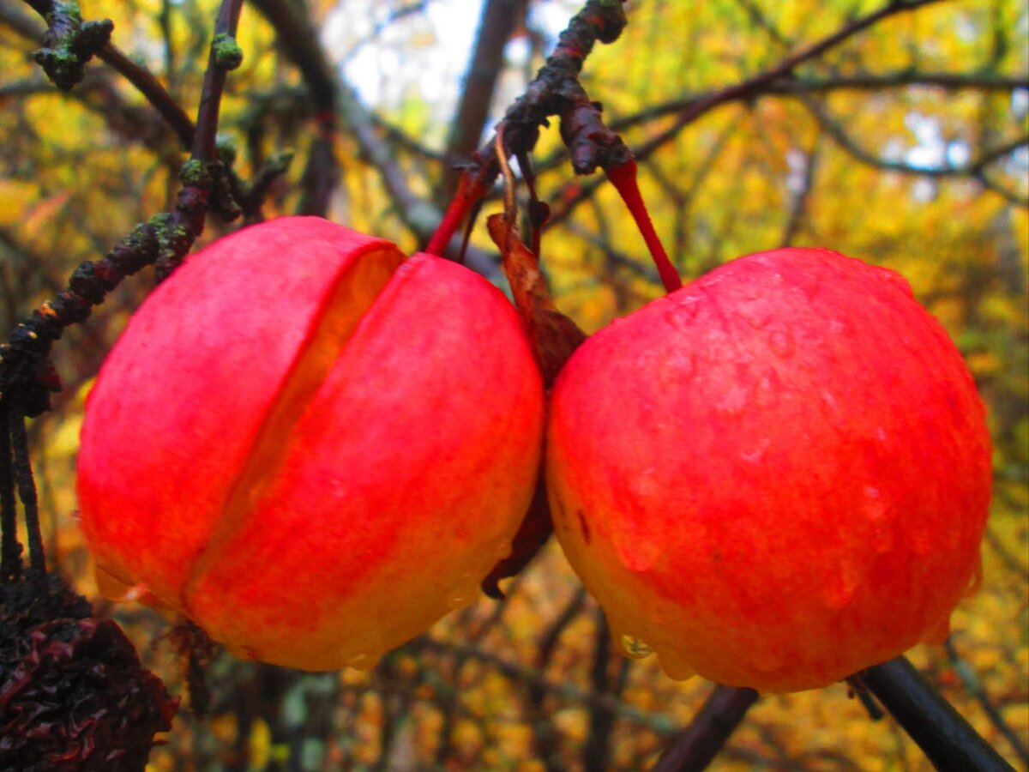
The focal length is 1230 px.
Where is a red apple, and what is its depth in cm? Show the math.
Position in the image: (309, 443)
Endpoints: (91, 539), (526, 349)
Size in pixels = sqrt((526 - 91)^2 + (539 - 349)^2) = 475 px
Real size: about 5.2 cm
Depth = focal length * real size / size in pixels = 1230 * 5.2 / 475 = 13.5 cm
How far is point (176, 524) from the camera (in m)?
0.13
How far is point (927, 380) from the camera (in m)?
0.14
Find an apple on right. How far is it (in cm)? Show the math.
Position in the image: (772, 473)
Endpoints: (552, 498), (988, 446)
Size in pixels = sqrt((988 - 552)^2 + (498 - 446)^2) = 439 px
Real size: about 4.8 cm
Depth = focal length * real size / size in pixels = 1230 * 4.8 / 439 = 13.4 cm
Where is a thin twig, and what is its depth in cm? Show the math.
Position in the image: (25, 480)
Endpoints: (12, 395), (39, 571)
Size in pixels = sqrt((39 - 12)^2 + (571 - 395)^2) = 178 px
Real size: about 2.1 cm
Depth = focal length * real size / size in pixels = 1230 * 2.1 / 178 = 14.5 cm
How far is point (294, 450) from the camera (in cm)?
13.2
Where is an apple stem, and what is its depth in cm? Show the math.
Position in the image: (643, 220)
Endpoints: (616, 164), (675, 289)
Size in pixels = sqrt((675 - 616)^2 + (289 - 164)^2) = 138 px
Real size: about 1.8 cm
Depth = focal length * real size / size in pixels = 1230 * 1.8 / 138 = 16.0 cm
